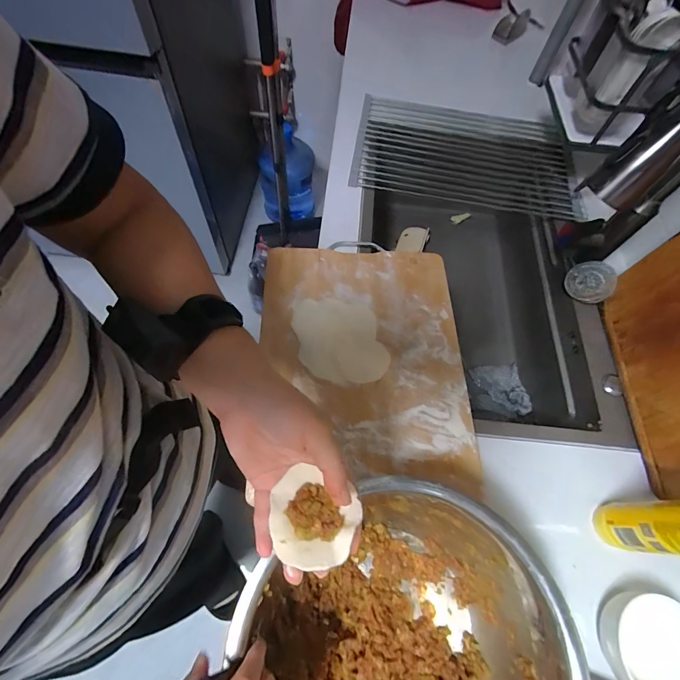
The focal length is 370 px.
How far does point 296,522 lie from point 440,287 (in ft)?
1.422

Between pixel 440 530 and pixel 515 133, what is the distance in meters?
0.770

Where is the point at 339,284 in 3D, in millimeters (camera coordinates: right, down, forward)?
(0, -88, 580)

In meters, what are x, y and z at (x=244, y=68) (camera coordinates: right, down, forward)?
(-0.366, -1.042, 1.406)

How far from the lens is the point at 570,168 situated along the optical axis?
2.339 ft

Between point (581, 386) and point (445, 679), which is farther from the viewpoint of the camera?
point (581, 386)

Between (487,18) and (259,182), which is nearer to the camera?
(487,18)

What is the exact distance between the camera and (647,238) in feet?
2.116

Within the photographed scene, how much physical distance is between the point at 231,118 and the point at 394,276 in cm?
129.3

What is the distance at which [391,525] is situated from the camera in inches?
17.54

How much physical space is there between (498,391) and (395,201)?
0.514m

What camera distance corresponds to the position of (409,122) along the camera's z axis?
0.783 m

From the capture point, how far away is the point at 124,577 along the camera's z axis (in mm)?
302

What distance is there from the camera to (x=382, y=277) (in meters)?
0.593

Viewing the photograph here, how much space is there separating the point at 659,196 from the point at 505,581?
52.9cm

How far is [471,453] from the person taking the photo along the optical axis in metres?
0.474

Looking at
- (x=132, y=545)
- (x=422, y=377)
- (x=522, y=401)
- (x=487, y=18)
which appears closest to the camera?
(x=132, y=545)

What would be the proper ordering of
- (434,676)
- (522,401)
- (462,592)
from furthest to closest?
(522,401) > (462,592) > (434,676)

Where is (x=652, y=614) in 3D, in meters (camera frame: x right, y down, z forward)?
(0.343, 0.301, 0.403)

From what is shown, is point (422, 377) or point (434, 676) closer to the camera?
point (434, 676)

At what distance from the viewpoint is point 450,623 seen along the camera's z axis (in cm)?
41.6

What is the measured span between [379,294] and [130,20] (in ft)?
2.570

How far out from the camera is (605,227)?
1.854 feet
